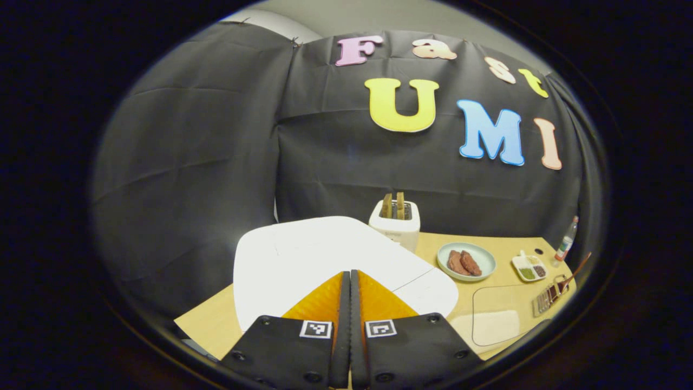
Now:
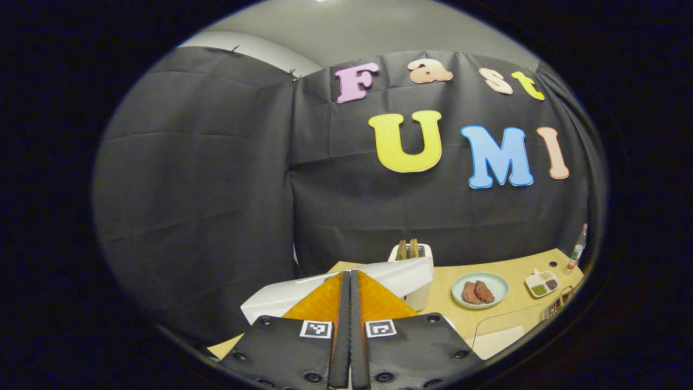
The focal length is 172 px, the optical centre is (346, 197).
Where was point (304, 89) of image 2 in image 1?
[304, 53]
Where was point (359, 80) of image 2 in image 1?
[361, 49]
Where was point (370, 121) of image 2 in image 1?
[366, 82]
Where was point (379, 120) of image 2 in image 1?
[376, 82]
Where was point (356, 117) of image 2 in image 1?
[353, 79]
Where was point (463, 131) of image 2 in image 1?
[459, 103]
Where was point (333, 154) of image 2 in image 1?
[324, 110]
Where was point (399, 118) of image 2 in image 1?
[396, 83]
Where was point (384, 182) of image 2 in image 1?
[373, 138]
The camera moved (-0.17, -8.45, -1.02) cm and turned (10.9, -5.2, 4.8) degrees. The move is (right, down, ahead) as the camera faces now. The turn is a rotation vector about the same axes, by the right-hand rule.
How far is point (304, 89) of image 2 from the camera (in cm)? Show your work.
Match in image 1: (304, 53)
Lens distortion: too large to triangulate
Estimated depth ≈ 99.4 cm
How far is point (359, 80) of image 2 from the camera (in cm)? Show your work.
Match in image 1: (361, 49)
Lens distortion: too large to triangulate
Estimated depth ≈ 80.4 cm
